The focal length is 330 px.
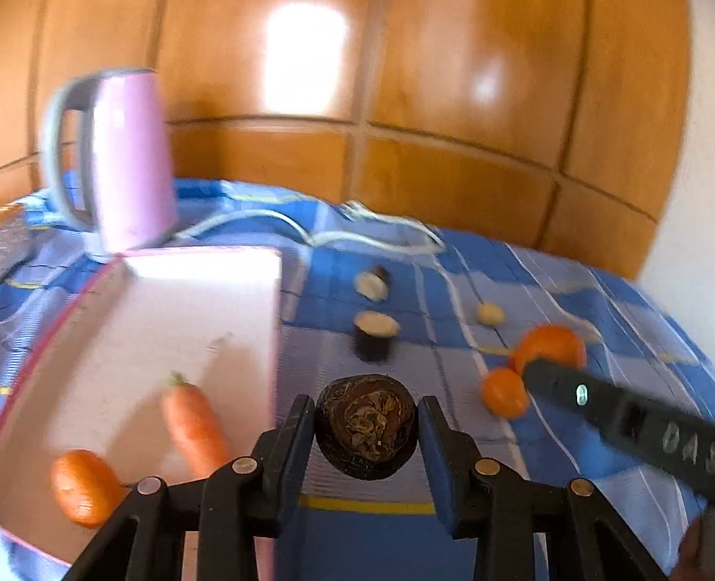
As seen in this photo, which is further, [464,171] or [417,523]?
[464,171]

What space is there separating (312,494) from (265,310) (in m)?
0.169

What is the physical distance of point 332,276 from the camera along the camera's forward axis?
355 millimetres

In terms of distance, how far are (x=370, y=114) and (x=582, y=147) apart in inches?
16.26

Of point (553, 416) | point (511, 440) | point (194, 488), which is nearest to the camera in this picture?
point (194, 488)

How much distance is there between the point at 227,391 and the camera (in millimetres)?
194

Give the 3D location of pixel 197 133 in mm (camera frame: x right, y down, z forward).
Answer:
(-275, -276, 468)

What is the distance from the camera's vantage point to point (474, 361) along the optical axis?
0.269 m

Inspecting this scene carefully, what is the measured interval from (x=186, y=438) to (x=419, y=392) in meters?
0.160

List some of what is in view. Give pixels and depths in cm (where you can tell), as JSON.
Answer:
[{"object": "dark brown round fruit", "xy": [365, 425], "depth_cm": 10.0}, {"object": "small orange fruit", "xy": [81, 486]}, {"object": "white cable", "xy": [376, 242]}, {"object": "carrot", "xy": [193, 428], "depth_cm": 13.7}, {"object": "pink-edged white tray", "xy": [197, 319], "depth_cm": 25.3}, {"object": "pink kettle", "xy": [122, 159], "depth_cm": 28.1}]

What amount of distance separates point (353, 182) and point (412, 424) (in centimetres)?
48.5

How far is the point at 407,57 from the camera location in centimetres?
42.1

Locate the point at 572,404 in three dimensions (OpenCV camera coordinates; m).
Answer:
(0.086, 0.044, 0.104)

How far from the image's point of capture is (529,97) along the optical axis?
0.444m

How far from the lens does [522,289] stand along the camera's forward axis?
0.411m

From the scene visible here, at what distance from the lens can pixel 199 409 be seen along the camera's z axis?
0.147 metres

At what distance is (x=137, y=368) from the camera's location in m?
0.194
